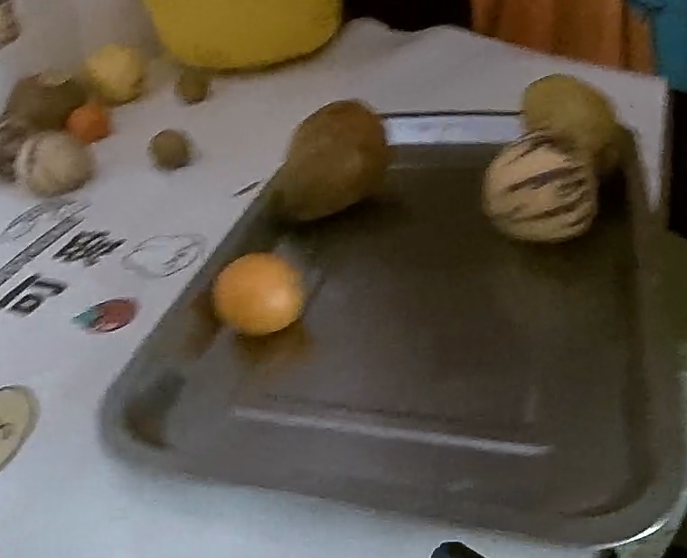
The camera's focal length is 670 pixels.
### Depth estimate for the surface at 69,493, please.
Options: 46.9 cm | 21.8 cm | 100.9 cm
21.8 cm

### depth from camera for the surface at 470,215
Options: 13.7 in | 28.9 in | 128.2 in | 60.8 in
13.7 in

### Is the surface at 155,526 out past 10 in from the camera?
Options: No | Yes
No

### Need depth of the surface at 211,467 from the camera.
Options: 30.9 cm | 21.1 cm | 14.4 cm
21.1 cm

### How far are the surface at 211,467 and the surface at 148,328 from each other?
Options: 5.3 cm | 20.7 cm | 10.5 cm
10.5 cm

